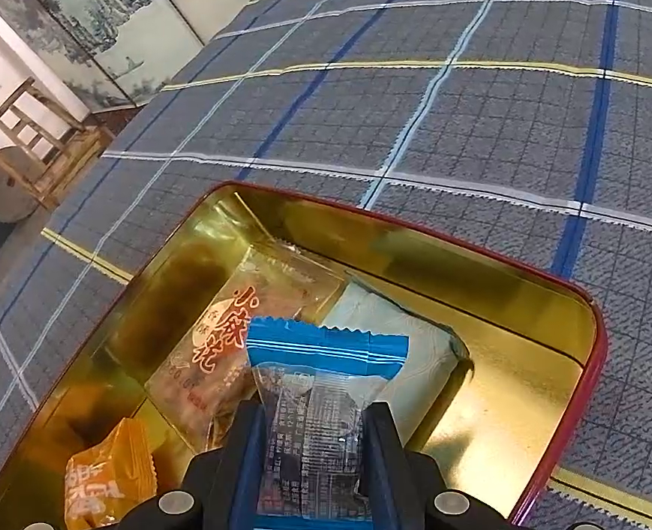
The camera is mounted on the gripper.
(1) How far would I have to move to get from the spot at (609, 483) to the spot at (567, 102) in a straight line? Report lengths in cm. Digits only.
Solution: 19.2
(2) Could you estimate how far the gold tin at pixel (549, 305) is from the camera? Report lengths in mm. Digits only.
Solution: 122
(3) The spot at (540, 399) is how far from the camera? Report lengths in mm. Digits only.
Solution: 139
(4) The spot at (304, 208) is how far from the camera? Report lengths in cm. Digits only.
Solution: 18.1
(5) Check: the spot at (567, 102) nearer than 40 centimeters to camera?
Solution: yes
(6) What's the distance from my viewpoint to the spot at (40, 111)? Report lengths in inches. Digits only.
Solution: 69.7
